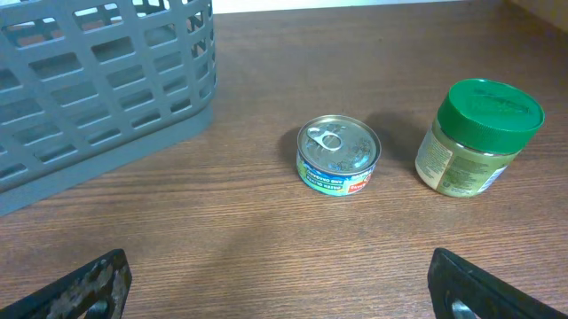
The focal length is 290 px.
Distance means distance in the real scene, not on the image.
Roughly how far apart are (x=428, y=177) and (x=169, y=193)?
241 millimetres

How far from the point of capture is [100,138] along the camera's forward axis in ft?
0.859

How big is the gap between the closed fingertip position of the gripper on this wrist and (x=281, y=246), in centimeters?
14.3

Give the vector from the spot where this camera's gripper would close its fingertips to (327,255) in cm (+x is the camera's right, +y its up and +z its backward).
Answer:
(3.6, -4.2, -13.3)

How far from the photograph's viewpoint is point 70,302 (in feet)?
0.215

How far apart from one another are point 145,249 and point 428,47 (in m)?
0.476

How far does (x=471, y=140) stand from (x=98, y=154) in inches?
12.57

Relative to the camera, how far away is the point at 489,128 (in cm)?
20.6

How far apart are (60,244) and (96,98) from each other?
0.123 metres

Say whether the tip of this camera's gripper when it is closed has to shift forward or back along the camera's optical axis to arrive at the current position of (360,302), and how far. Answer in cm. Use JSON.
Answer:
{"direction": "forward", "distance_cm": 10.9}

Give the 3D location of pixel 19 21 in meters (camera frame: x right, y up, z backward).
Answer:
(-0.152, 0.080, -0.166)

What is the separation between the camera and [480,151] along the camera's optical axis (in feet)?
0.713

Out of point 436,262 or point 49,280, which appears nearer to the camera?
point 436,262

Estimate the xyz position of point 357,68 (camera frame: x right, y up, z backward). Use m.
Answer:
(0.108, 0.129, -0.411)

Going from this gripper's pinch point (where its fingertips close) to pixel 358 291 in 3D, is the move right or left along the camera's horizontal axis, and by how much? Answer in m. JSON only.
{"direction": "right", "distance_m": 0.057}

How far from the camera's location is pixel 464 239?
9.26 inches

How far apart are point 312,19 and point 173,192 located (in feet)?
1.374

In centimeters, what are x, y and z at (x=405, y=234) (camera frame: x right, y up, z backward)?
(10.3, -6.3, -23.9)

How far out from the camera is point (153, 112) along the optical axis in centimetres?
26.6

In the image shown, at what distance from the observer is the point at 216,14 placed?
1.783 feet

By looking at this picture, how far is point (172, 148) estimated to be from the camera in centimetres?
30.7

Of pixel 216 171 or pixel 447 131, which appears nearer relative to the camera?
pixel 447 131

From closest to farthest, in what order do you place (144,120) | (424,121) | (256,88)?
(144,120) < (424,121) < (256,88)

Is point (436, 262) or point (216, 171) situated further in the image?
point (216, 171)

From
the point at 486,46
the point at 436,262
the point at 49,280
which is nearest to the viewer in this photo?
the point at 436,262

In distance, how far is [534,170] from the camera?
0.283 m

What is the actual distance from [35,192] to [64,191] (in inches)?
0.82
